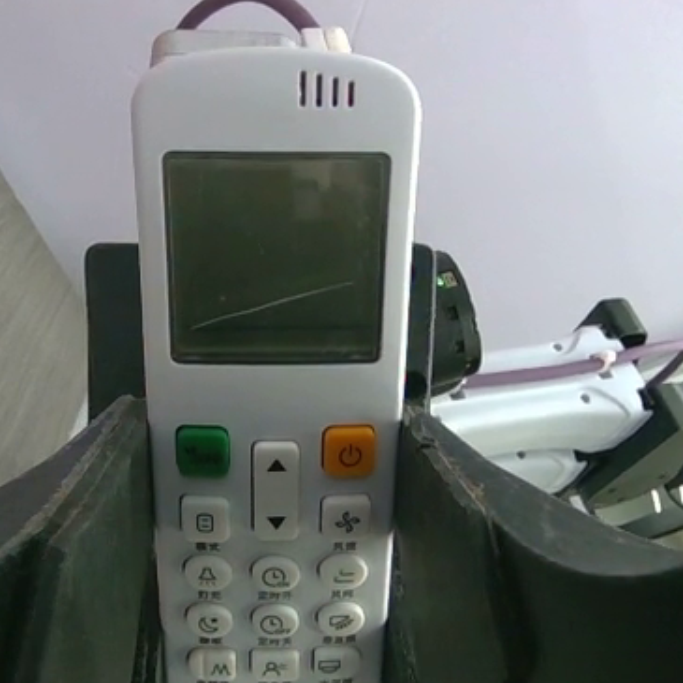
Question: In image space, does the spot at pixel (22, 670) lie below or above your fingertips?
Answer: below

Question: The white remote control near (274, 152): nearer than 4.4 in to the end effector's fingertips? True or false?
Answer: true

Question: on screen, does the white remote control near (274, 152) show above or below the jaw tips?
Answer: above

